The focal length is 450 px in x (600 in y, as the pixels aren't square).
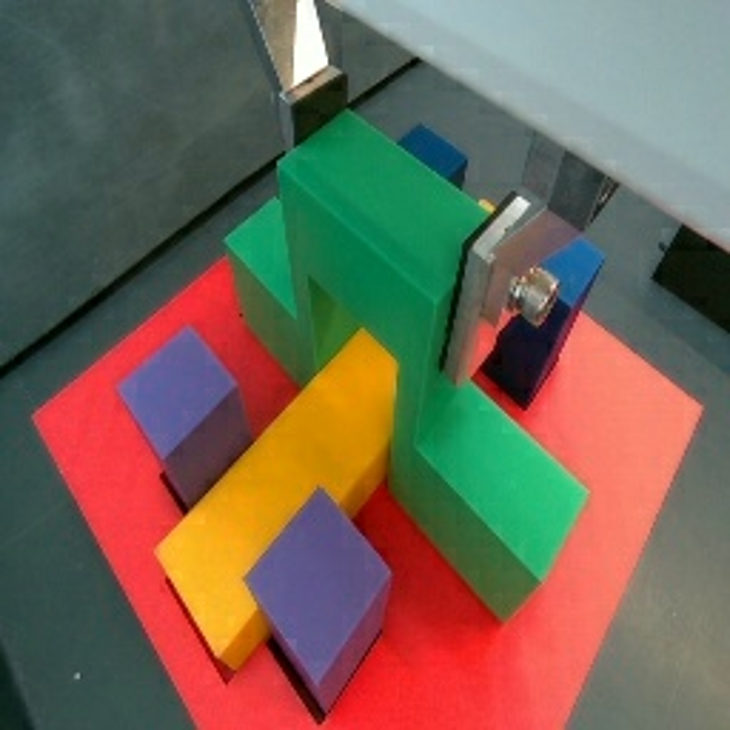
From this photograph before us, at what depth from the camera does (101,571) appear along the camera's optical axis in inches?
9.10

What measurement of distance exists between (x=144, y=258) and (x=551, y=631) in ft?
1.037

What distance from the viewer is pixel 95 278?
1.005 ft

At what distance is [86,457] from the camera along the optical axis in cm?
19.9

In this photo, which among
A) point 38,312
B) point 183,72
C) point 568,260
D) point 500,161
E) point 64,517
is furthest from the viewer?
point 500,161

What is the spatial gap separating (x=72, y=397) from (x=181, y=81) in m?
0.208

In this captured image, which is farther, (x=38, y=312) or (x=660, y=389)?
(x=38, y=312)

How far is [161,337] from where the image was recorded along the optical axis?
230 mm

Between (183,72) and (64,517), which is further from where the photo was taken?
(183,72)

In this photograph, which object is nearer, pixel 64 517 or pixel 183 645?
pixel 183 645

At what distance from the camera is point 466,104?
42.6 centimetres

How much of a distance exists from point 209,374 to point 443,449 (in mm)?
82

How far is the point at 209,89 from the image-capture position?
0.342 m

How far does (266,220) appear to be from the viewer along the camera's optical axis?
201 millimetres

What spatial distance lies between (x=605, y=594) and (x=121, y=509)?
0.660 feet

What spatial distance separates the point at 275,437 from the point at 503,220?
106 millimetres

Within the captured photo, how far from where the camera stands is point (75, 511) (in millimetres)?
245

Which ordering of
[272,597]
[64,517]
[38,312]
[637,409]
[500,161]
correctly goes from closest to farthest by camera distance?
[272,597] < [637,409] < [64,517] < [38,312] < [500,161]

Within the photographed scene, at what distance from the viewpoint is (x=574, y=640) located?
169 millimetres

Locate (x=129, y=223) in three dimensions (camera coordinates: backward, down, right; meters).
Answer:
(-0.317, -0.077, -0.162)

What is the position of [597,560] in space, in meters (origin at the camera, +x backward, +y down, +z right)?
(-0.182, 0.059, 0.099)

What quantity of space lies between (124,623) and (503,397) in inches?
8.07

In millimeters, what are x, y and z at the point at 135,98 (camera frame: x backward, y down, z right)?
(-314, -144, -157)
